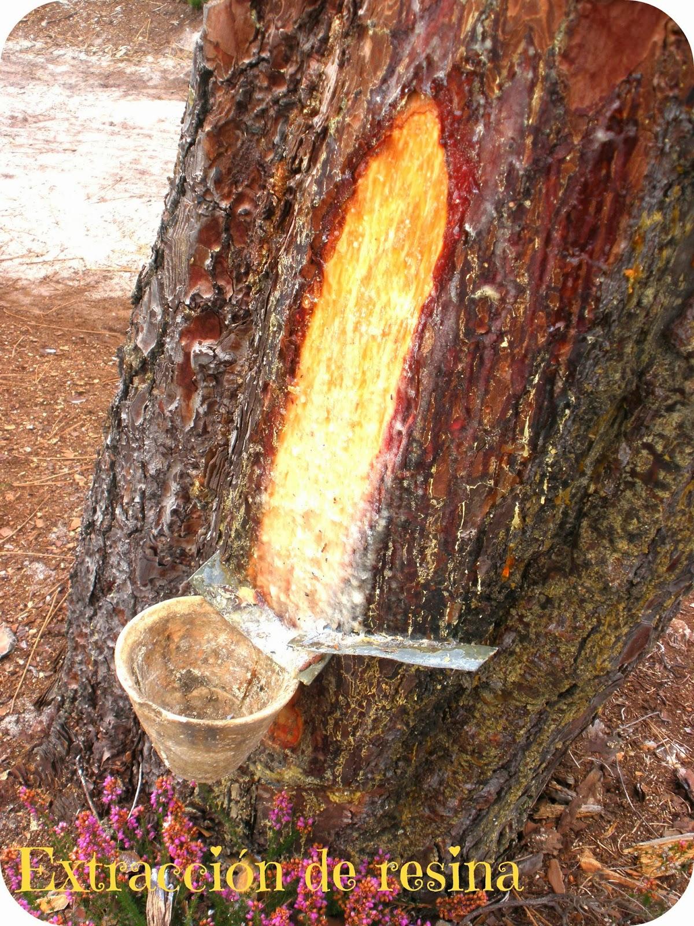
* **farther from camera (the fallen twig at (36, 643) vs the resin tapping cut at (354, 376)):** the fallen twig
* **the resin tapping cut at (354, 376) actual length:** 0.404 metres
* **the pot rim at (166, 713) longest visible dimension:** 0.138 metres
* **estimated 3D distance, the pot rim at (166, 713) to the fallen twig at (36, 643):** 0.588 metres
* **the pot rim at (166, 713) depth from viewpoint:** 0.790 metres
